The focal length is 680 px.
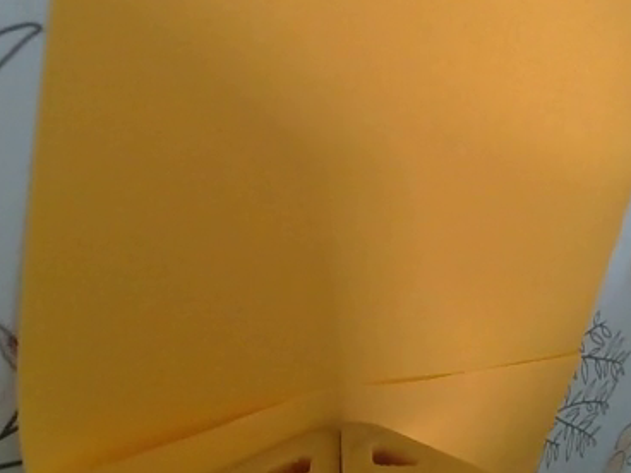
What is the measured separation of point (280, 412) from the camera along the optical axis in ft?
0.283

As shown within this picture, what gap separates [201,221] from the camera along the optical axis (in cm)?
7.0

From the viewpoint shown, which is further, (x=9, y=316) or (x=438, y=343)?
(x=438, y=343)

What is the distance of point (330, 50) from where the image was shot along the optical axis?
7.2 centimetres

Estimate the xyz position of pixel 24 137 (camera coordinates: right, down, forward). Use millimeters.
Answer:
(-24, -8, 57)

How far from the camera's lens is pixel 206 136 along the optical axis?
0.219 ft

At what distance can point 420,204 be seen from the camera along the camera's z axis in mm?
88

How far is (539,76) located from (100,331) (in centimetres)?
6.7

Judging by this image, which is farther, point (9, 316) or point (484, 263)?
point (484, 263)

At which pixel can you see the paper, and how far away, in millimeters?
(371,108), 78 millimeters

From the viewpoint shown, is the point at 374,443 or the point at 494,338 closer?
the point at 374,443

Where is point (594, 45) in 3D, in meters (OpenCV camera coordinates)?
(0.042, -0.029, 0.100)

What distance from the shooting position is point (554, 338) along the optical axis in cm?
12.2

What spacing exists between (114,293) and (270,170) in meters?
0.020

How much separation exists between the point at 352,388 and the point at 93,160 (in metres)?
0.049

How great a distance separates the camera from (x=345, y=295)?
0.282ft

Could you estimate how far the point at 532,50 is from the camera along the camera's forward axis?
0.091 metres
